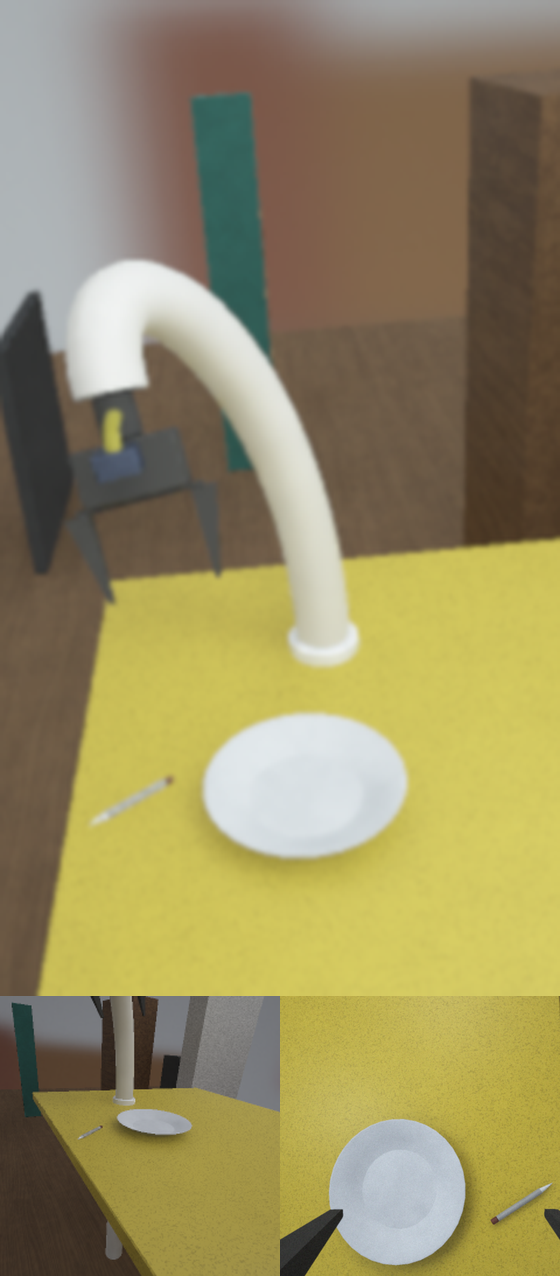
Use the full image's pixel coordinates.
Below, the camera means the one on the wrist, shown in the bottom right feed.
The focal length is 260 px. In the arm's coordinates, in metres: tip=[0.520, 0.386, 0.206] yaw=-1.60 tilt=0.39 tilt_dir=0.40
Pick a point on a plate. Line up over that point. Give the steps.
Plate: pixel (397, 1191)
Spot straight below the gripper: (473, 1190)
Error right in the image ≈ -0.119 m
Error up in the image ≈ -0.002 m
Image right, in the arm's axes = (cos(yaw), sin(yaw)) = (cos(-1.60), sin(-1.60)) = (-0.029, -1.000)
Image up, in the arm's axes = (-sin(yaw), cos(yaw)) = (1.000, -0.029)
Move = error right * image right + error up * image up = -0.119 * (-0.029, -1.000) + (-0.002) * (1.000, -0.029) = (0.001, 0.119) m
Target = tip + move = (0.520, 0.386) + (0.001, 0.119) = (0.521, 0.505) m
Distance to move = sqrt(0.001^2 + 0.119^2) = 0.119 m
Lined up to begin with (within 0.02 m)? 0.119 >= 0.02, so no
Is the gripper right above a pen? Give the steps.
Pen: pixel (519, 1204)
Spot straight below the gripper: (473, 1190)
Error right in the image ≈ 0.066 m
Error up in the image ≈ -0.019 m
Image right, in the arm's axes = (cos(yaw), sin(yaw)) = (cos(-1.60), sin(-1.60)) = (-0.029, -1.000)
Image up, in the arm's axes = (-sin(yaw), cos(yaw)) = (1.000, -0.029)
Move = error right * image right + error up * image up = 0.066 * (-0.029, -1.000) + (-0.019) * (1.000, -0.029) = (-0.021, -0.065) m
Target = tip + move = (0.520, 0.386) + (-0.021, -0.065) = (0.499, 0.321) m
Distance to move = sqrt((-0.021)^2 + (-0.065)^2) = 0.068 m
Lined up (within 0.02 m)? 0.068 >= 0.02, so no
